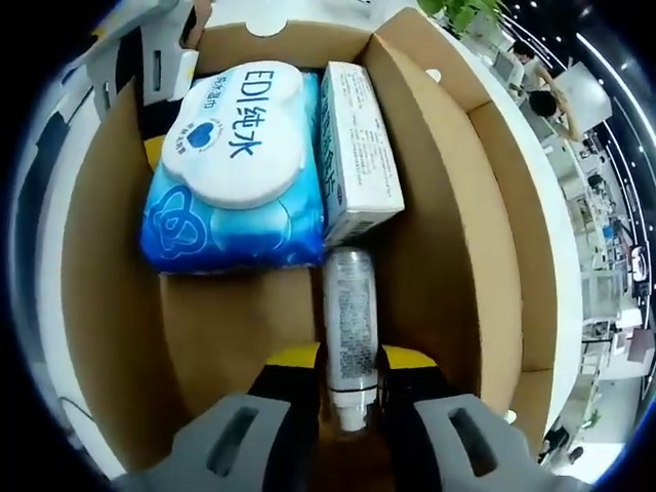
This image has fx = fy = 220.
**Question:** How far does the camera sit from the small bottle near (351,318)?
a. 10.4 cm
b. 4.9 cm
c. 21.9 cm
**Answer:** a. 10.4 cm

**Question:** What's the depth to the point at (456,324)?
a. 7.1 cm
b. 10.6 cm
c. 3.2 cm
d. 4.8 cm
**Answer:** a. 7.1 cm

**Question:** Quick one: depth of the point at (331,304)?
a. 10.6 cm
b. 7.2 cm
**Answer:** a. 10.6 cm

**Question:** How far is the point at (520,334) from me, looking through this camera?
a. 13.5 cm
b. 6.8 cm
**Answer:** a. 13.5 cm

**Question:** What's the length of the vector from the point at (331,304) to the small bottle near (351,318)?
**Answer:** 1.2 cm

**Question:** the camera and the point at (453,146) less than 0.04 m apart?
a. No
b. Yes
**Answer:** a. No

